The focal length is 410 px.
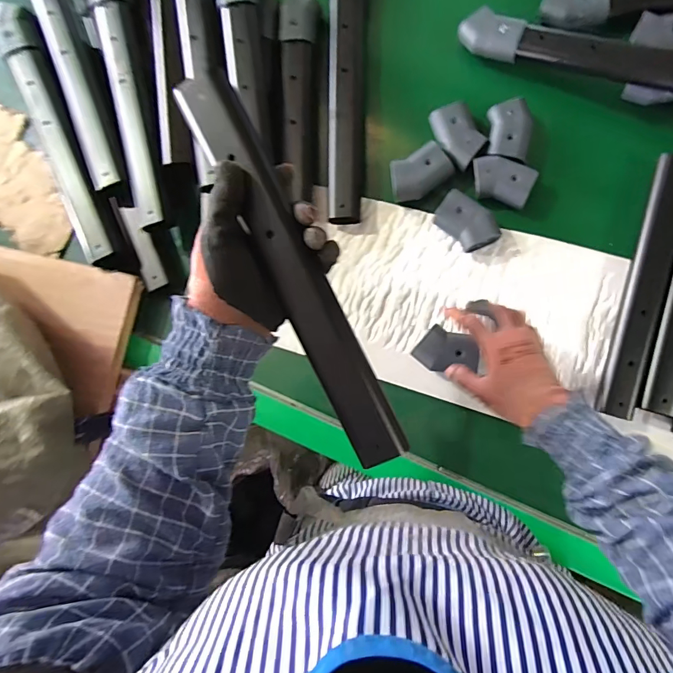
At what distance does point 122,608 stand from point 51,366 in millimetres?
349

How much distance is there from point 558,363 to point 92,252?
0.624 meters

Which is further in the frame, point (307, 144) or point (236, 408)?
point (307, 144)

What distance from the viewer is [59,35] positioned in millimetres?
646

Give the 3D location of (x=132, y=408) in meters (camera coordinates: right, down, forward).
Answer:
(-0.141, 0.052, 0.315)

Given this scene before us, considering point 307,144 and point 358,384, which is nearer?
point 358,384

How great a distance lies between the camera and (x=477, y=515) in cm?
39.8

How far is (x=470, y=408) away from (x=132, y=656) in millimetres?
393

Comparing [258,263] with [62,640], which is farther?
[258,263]

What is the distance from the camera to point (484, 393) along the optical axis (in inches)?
15.87

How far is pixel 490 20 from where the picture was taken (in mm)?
523

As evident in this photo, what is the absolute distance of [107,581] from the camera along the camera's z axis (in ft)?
0.927

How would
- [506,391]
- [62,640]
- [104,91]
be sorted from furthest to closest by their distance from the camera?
[104,91] → [506,391] → [62,640]

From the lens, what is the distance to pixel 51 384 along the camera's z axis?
0.489m

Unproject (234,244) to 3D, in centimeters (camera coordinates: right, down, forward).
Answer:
(-7.3, -7.0, 32.9)

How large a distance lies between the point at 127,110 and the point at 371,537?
636 mm

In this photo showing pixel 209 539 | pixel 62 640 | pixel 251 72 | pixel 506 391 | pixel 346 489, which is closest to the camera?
pixel 62 640

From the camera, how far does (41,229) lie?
0.676 m

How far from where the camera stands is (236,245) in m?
0.330

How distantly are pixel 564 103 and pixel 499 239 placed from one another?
218 mm

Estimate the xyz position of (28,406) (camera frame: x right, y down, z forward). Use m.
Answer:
(-0.305, 0.072, 0.465)

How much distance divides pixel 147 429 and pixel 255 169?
209 millimetres

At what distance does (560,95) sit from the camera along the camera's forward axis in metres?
0.533
